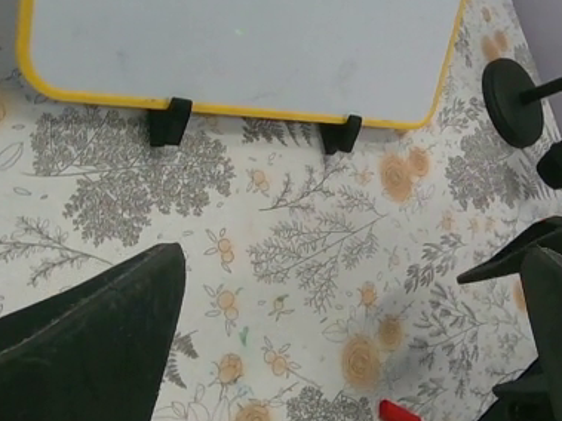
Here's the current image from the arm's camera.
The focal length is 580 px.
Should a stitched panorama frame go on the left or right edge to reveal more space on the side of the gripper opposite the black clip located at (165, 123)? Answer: right
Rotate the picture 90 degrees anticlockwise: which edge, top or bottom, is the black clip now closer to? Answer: bottom
